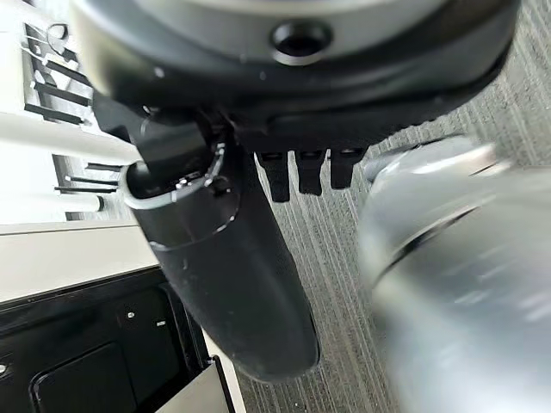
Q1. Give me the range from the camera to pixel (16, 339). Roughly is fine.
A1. 36 cm

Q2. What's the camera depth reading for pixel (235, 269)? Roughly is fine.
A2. 7 cm

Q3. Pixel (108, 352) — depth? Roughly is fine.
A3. 45 cm

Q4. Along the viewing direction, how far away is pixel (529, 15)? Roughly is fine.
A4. 51 cm

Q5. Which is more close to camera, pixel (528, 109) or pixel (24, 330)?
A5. pixel (24, 330)

